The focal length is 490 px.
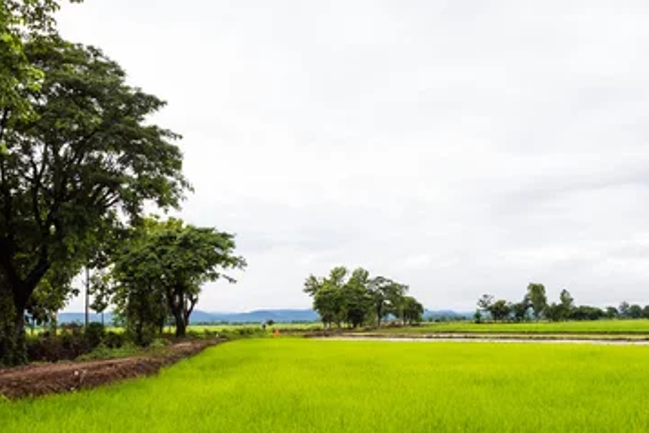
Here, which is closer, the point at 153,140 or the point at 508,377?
the point at 508,377

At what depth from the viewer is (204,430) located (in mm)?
5678

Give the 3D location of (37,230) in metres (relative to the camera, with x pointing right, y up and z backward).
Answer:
(-11.66, -0.60, -20.73)

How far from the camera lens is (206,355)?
22070mm

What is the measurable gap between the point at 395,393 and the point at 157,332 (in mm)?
37802

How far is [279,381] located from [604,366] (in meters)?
8.67

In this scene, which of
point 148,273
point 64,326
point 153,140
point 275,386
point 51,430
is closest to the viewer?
point 51,430

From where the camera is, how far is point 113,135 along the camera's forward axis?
65.9ft

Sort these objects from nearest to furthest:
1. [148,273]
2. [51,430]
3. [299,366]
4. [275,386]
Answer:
[51,430] < [275,386] < [299,366] < [148,273]

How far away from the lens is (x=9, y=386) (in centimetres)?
964

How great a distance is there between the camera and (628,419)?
5.66 metres

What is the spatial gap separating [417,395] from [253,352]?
1628cm

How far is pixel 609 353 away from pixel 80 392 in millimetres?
16822

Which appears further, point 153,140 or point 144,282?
point 144,282

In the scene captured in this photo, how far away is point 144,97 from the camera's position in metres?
21.4

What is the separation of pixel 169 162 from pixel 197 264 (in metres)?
9.41

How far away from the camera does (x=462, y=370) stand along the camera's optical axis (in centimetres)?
1238

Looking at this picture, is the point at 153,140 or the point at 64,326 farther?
the point at 64,326

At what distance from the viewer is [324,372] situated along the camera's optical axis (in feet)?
41.6

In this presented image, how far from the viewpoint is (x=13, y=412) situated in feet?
24.3

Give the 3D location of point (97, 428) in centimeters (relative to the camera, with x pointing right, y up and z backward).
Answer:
(-269, -253, -591)

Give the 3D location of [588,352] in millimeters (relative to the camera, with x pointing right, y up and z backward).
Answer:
(10107, -5196, -17990)

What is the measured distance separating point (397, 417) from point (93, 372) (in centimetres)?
908
